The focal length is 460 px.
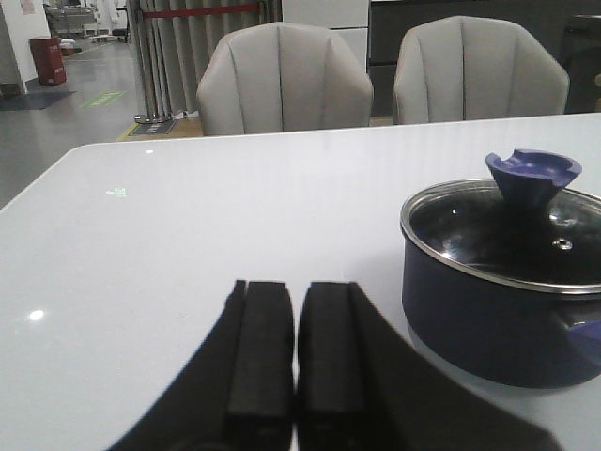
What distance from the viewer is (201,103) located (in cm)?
123.2

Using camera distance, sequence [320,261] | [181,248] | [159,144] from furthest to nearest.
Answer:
[159,144]
[181,248]
[320,261]

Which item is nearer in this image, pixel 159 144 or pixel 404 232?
pixel 404 232

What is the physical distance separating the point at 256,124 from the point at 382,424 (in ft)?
4.325

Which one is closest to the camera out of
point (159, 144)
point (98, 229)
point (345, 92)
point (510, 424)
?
point (510, 424)

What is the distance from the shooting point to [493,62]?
1.328 meters

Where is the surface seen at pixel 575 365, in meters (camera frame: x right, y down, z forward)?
(0.175, 0.103, 0.296)

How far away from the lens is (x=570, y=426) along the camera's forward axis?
288mm

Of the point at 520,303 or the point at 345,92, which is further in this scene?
the point at 345,92

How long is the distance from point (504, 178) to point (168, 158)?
0.590 meters

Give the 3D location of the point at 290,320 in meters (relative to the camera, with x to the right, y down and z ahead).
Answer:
(-0.002, 0.025, 0.098)

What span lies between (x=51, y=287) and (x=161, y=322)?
135 mm

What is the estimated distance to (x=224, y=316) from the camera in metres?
0.098

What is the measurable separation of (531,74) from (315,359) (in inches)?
55.60

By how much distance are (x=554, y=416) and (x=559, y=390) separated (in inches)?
0.96

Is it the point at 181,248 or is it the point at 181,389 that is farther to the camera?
the point at 181,248

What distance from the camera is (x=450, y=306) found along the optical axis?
0.314m

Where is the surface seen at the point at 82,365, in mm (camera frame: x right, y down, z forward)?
(-165, 122, 351)

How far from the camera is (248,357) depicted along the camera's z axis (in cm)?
8.4

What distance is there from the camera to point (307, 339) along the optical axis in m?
0.094

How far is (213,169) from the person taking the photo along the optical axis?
2.370 ft

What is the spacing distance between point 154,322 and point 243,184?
303 mm

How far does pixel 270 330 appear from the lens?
0.092 m
